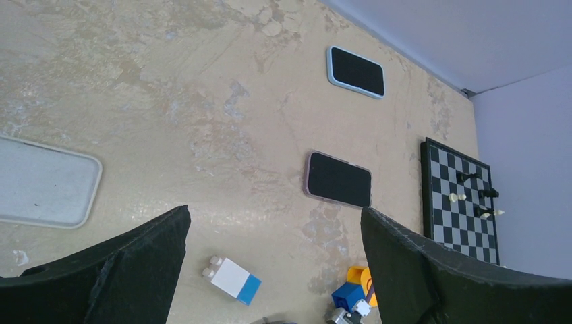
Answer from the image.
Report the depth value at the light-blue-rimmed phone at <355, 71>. I'd estimate 56.8 centimeters.
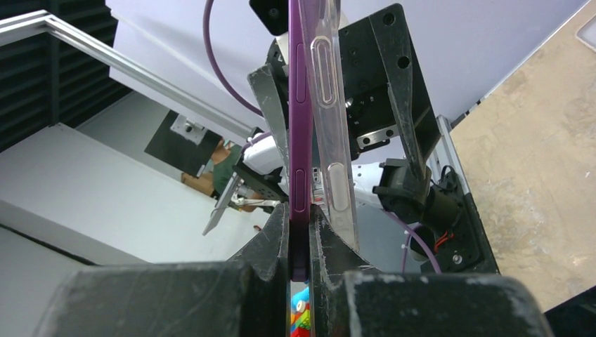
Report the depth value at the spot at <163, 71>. I'd estimate 89.6 centimeters.
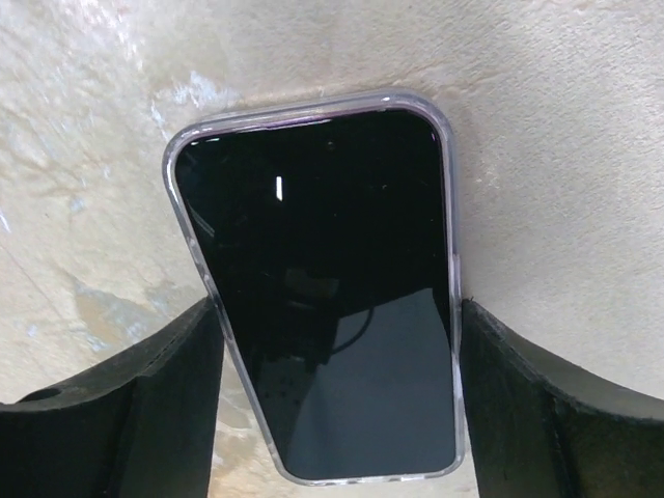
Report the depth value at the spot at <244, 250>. I'd estimate 13.2 centimeters.
